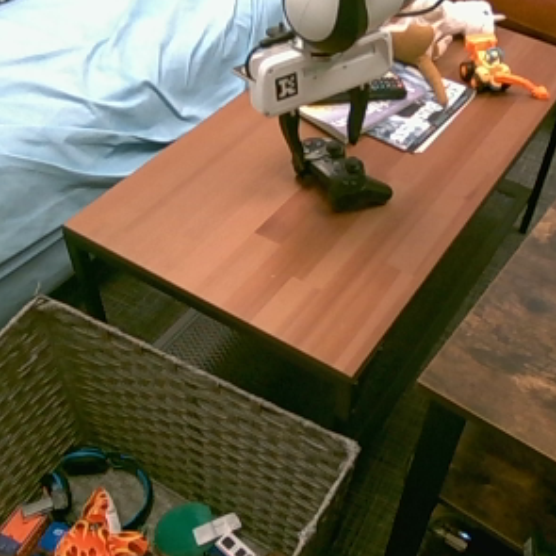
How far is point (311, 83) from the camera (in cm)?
92.9
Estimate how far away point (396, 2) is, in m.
0.775
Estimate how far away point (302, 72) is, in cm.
91.4
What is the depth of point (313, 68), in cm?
92.0
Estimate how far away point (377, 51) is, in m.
0.959
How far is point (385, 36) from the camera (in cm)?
94.3
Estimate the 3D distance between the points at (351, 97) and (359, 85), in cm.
2.2
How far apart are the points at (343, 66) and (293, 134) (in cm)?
10.9
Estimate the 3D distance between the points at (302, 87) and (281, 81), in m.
0.031
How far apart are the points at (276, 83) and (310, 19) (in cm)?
17.2
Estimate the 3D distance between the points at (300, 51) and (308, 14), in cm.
16.3
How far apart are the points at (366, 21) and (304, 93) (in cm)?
20.6
